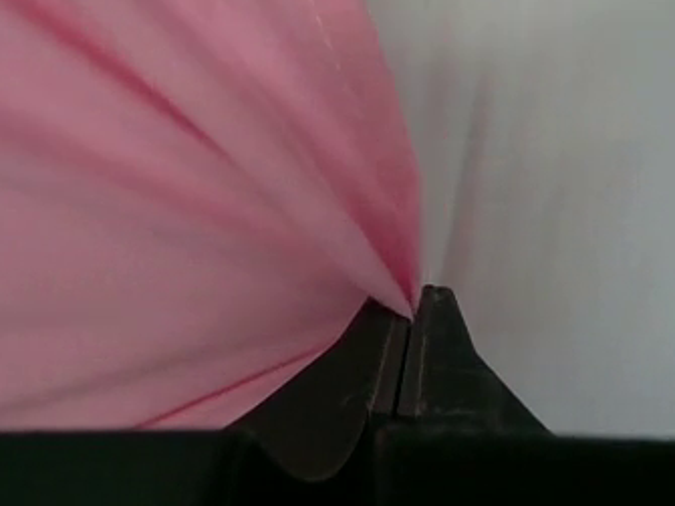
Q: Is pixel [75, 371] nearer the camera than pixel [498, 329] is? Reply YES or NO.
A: YES
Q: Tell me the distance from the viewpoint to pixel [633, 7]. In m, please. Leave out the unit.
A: 0.438
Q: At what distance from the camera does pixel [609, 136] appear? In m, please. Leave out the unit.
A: 0.422
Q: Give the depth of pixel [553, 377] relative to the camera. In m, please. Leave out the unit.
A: 0.396
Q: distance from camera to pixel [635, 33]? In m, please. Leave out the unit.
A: 0.436
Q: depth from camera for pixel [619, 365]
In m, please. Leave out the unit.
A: 0.397
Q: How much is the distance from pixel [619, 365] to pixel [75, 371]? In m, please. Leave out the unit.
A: 0.257
